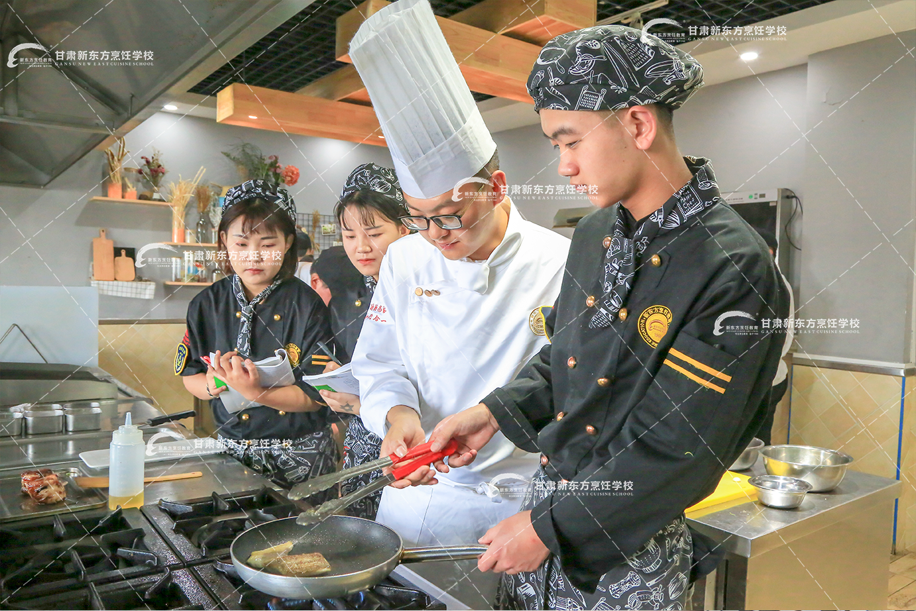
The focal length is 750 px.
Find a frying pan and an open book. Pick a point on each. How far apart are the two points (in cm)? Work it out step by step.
Frying pan: pixel (340, 549), depth ≈ 126.1 cm
Open book: pixel (268, 380), depth ≈ 187.5 cm
Offset across the image ≈ 35.5 cm
Depth offset = 187.5 - 126.1 = 61.4 cm
Straight-line distance = √(offset across the image² + depth offset²) = √(35.5² + 61.4²) = 70.9 cm
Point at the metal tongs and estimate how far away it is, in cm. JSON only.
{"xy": [364, 491], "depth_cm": 113.2}
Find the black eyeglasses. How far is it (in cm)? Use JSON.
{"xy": [436, 219], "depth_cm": 147.5}
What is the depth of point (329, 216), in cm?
189.9
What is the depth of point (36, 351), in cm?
247.7
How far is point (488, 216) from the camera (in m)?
1.55
